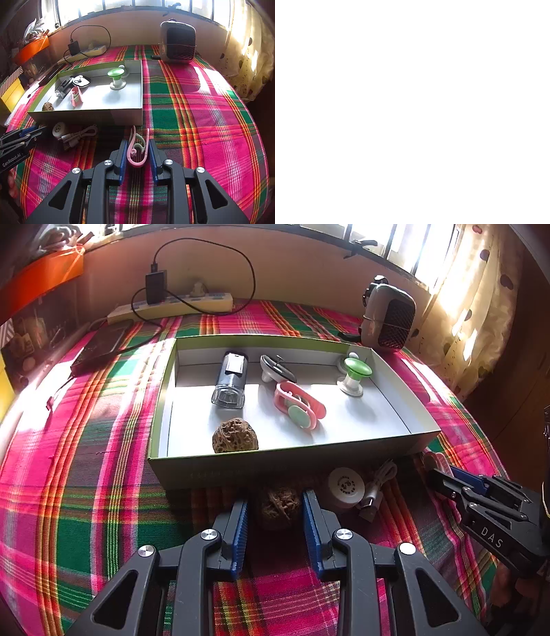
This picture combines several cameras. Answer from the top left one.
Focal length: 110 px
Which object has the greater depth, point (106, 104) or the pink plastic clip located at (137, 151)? point (106, 104)
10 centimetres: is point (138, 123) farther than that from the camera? Yes.
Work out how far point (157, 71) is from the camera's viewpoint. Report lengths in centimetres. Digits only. 24.6
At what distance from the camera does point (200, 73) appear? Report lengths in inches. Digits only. 9.7
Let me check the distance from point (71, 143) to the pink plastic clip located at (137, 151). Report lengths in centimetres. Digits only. 9.3
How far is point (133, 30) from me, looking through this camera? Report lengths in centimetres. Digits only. 38.6
